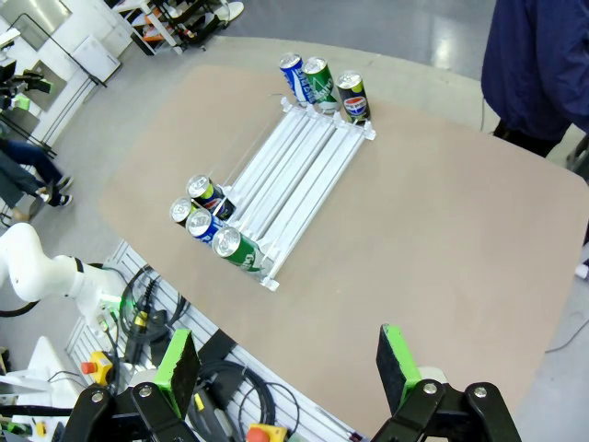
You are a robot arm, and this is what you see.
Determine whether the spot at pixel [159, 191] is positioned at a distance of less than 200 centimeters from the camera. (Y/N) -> Y.
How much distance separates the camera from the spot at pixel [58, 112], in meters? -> 3.172
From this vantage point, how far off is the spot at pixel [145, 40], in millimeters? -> 2844
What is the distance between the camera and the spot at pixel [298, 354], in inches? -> 21.9
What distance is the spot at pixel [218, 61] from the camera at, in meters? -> 2.494
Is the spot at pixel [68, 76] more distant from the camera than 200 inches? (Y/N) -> N.
